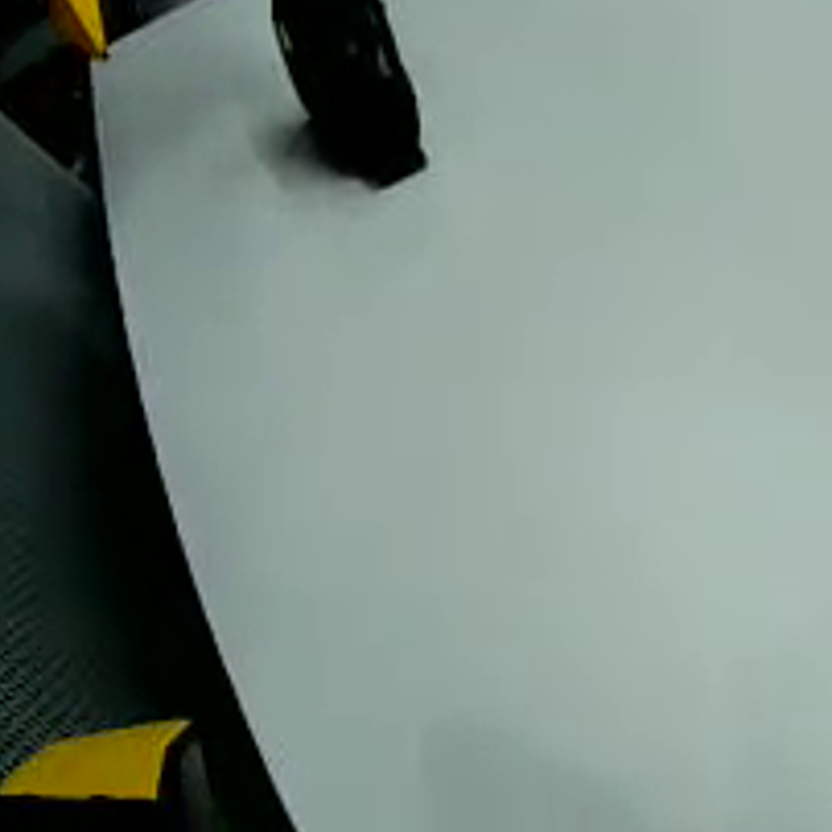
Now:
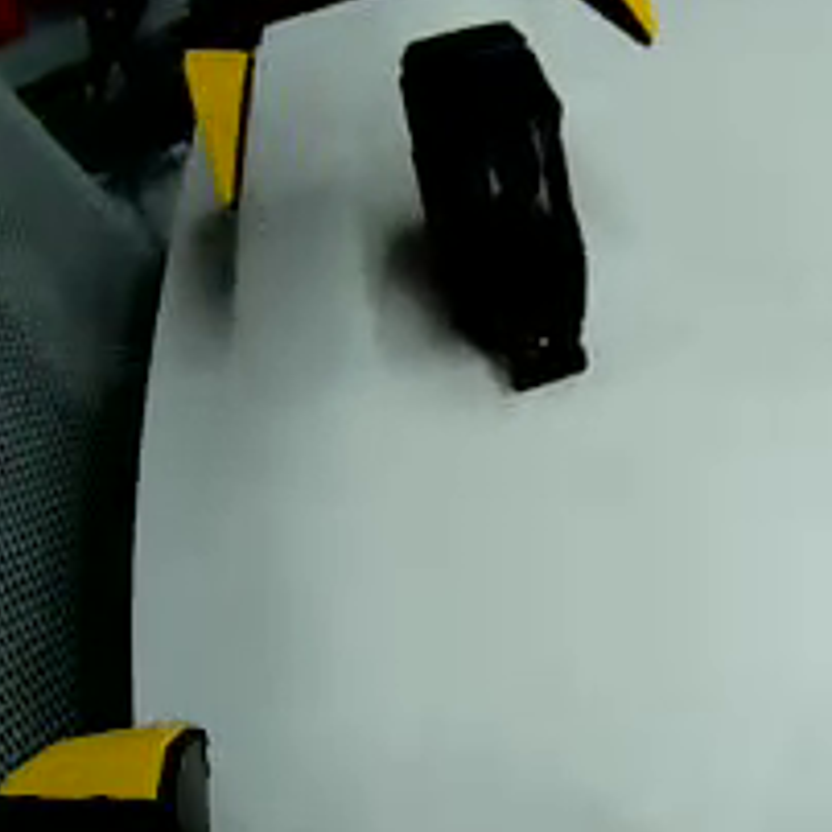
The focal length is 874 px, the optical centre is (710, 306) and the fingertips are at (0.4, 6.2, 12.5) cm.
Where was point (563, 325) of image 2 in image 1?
[408, 142]
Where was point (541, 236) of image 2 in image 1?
[387, 92]
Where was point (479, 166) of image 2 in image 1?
[339, 38]
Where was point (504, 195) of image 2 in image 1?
[358, 55]
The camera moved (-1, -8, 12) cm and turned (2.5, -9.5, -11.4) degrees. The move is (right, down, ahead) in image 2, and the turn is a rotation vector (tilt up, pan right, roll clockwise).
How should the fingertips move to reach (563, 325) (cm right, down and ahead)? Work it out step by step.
In image 1: (408, 142)
Lens distortion: too large to triangulate
Depth by eye: about 25.8 cm
Right of the camera = (x - centre x) * depth / focal length = (563 - 710) * 25.8 / 874 = -4.3 cm
Down from the camera = (y - centre y) * depth / focal length = (325 - 306) * 25.8 / 874 = 0.6 cm
Offset = (right, down, depth) - fingertips = (-4.3, 0.6, 25.8) - (0.4, 6.2, 12.5) = (-4.7, -5.6, 13.3) cm
If I closed now, would that point be between the fingertips? no
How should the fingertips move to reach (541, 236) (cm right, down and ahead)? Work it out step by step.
In image 1: (387, 92)
Lens distortion: too large to triangulate
Depth by eye: about 25.0 cm
Right of the camera = (x - centre x) * depth / focal length = (541 - 710) * 25.0 / 874 = -4.8 cm
Down from the camera = (y - centre y) * depth / focal length = (236 - 306) * 25.0 / 874 = -2.0 cm
Offset = (right, down, depth) - fingertips = (-4.8, -2.0, 25.0) - (0.4, 6.2, 12.5) = (-5.2, -8.2, 12.5) cm
If I closed now, would that point be between the fingertips? no
